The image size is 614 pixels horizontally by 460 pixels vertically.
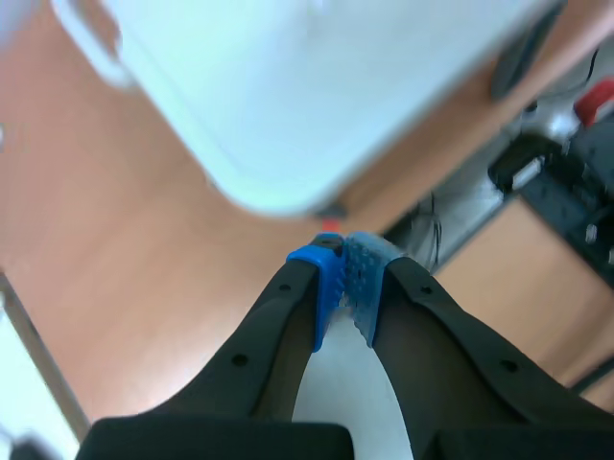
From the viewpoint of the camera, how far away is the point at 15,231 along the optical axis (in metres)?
0.640

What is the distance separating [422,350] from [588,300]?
0.428 meters

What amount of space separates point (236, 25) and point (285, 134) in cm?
10.3

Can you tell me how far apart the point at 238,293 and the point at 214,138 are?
0.278 meters

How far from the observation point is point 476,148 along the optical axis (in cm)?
37.7

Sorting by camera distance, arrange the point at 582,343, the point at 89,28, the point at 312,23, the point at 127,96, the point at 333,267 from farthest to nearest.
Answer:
the point at 127,96 → the point at 582,343 → the point at 89,28 → the point at 312,23 → the point at 333,267

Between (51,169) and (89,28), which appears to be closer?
(89,28)

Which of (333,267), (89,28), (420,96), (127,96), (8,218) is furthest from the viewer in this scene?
(8,218)

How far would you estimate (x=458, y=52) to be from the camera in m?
0.248

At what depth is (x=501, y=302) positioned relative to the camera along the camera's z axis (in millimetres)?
429

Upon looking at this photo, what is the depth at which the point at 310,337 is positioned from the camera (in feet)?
0.338

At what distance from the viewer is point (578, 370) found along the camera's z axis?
40.1 centimetres

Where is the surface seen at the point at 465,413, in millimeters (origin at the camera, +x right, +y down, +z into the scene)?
(26, 30, 63)

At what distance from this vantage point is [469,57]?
9.69 inches

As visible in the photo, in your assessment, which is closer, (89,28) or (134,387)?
(89,28)

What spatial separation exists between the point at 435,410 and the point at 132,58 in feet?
1.169

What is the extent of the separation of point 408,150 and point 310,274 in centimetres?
33.0

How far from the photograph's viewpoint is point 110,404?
22.08 inches

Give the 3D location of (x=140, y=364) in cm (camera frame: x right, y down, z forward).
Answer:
(-24.8, 18.7, 54.9)

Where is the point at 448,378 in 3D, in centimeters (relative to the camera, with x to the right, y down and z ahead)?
(2.6, 2.6, 7.0)

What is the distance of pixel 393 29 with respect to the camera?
0.861 ft

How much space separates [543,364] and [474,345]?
429 mm

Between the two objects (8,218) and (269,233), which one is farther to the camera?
(8,218)
